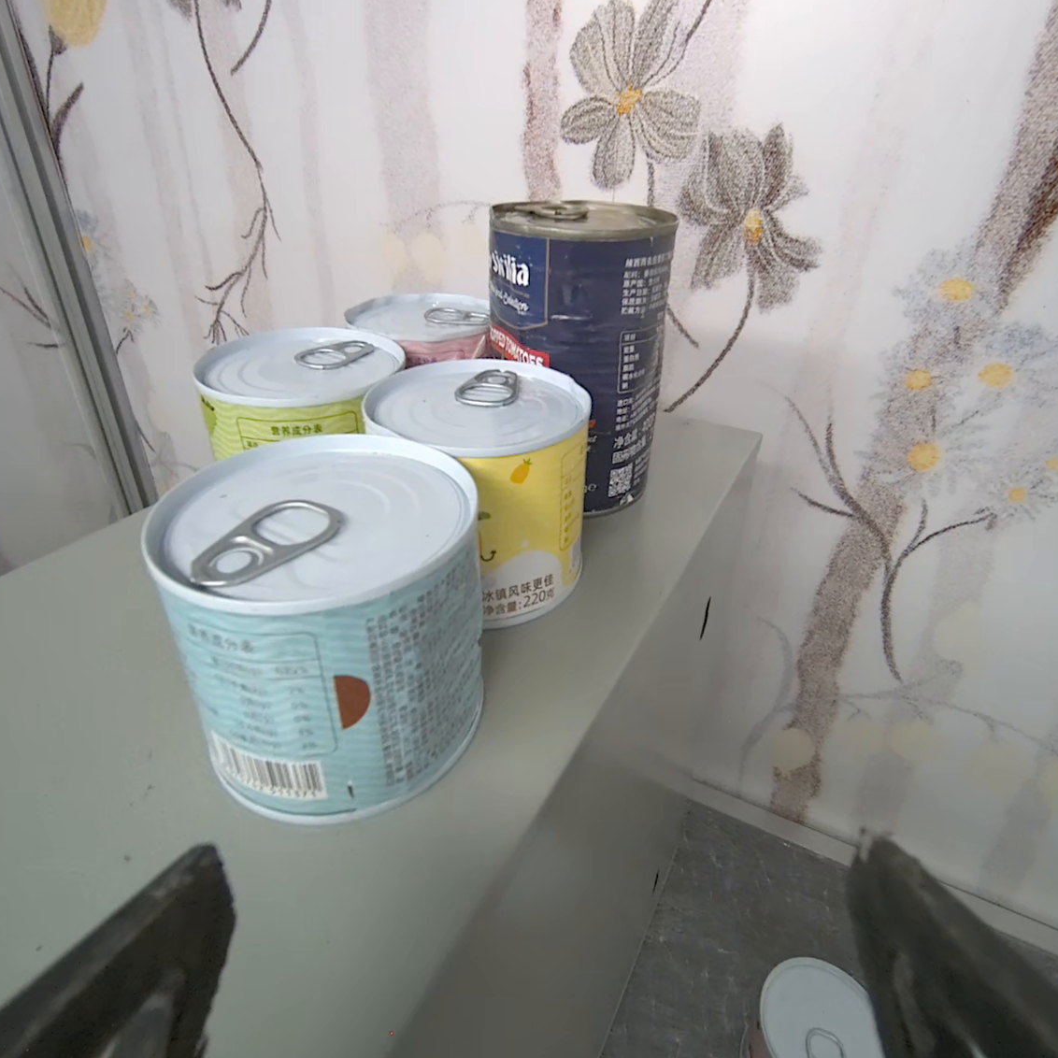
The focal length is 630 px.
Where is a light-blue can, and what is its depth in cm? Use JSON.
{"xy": [326, 623], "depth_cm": 12.4}
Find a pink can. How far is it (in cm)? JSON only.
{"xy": [817, 1032], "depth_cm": 37.3}
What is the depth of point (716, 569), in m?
0.318
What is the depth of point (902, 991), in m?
0.085
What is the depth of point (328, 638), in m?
0.126
